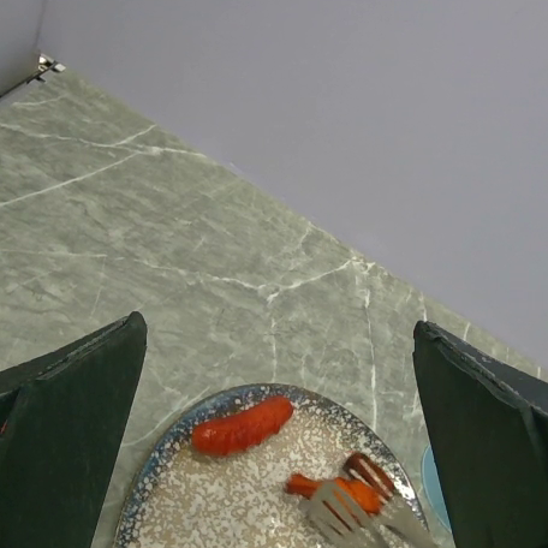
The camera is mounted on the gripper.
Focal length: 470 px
Let me check the distance from the red sausage at 227,435 to the speckled plate at 195,505. 2.1 inches
How much jaw opening does the red sausage require? 1.0 inches
From the camera, how far is the speckled plate? 13.2 inches
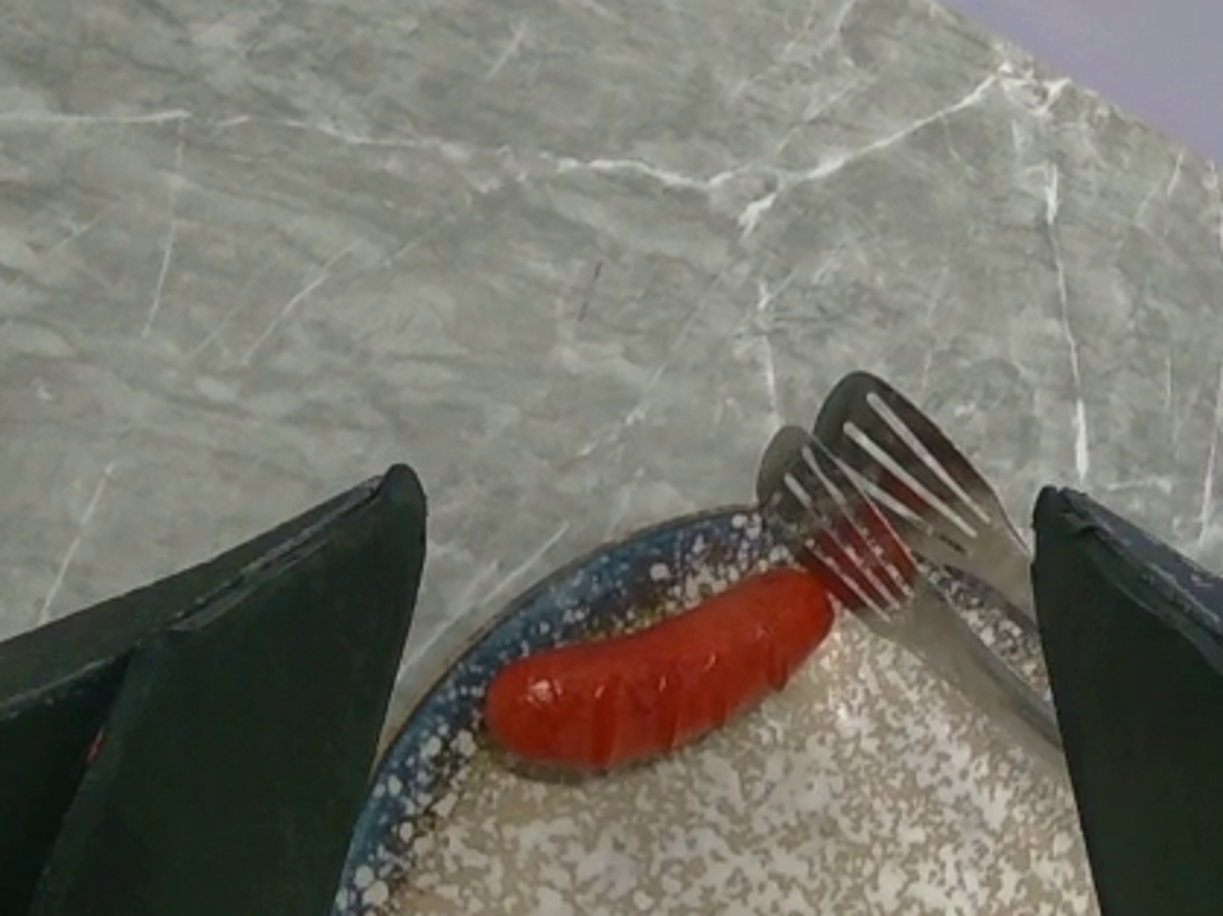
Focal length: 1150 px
Let me check the distance from the red sausage at 608,701 to the bare speckled plate at 847,876. 3.4 inches
From the camera, how far is the bare speckled plate? 11.5 inches
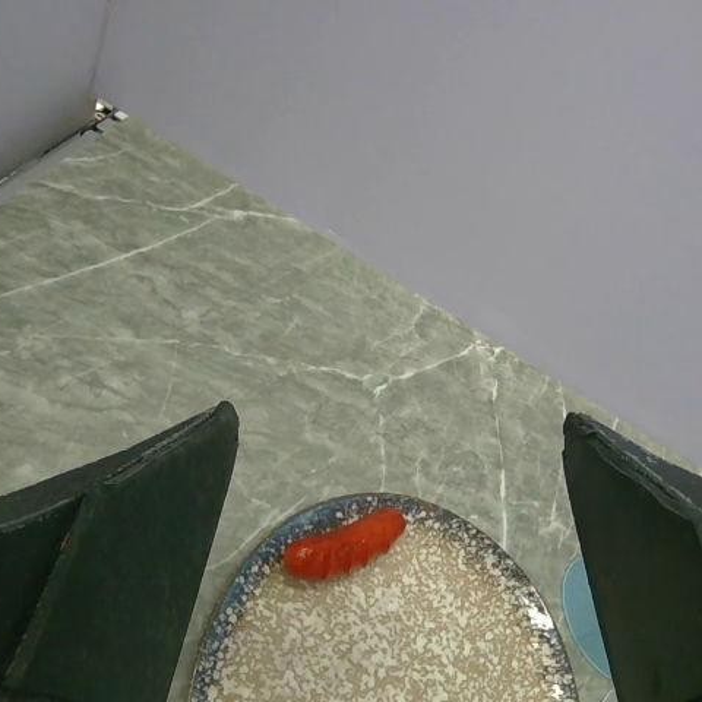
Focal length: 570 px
Let me check the distance from the red sausage at 316,556 to the speckled plate at 443,620. 4.5 inches
From the camera, how far is the speckled plate? 15.9 inches
